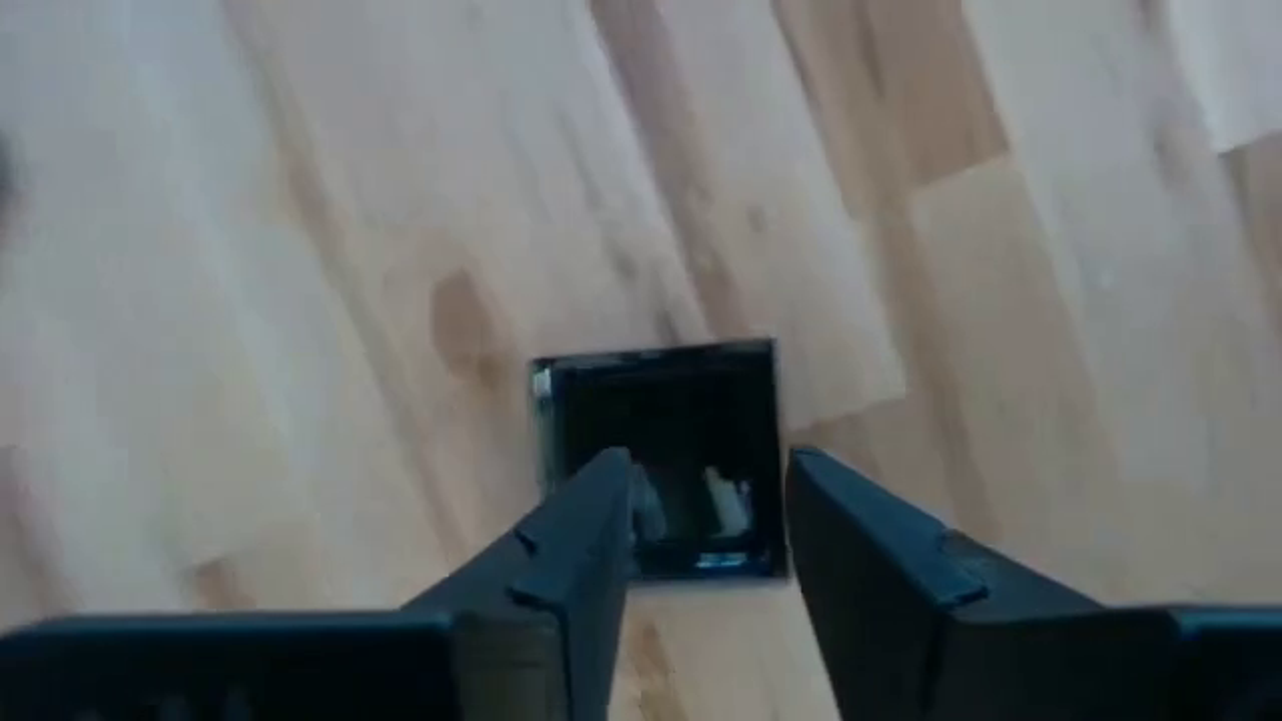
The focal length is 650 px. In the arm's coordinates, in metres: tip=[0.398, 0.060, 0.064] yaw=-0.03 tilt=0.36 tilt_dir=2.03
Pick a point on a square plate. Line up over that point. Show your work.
Square plate: at (662, 451)
Going straight down, the gripper lands at: (733, 425)
Error right in the picture ≈ -0.018 m
Error up in the picture ≈ -0.007 m
Picture right, in the arm's axes = (cos(yaw), sin(yaw)) = (cos(-0.03), sin(-0.03)) = (1.000, -0.030)
Picture up, in the arm's axes = (-sin(yaw), cos(yaw)) = (0.030, 1.000)
Move = error right · picture right + error up · picture up = -0.018 · (1.000, -0.030) + (-0.007) · (0.030, 1.000) = (-0.018, -0.006) m
Target = tip + move = (0.398, 0.060) + (-0.018, -0.006) = (0.380, 0.054) m
Length of the move = √((-0.018)² + (-0.006)²) = 0.019 m
Already lined up (within 0.02 m)? 0.019 < 0.02, so yes
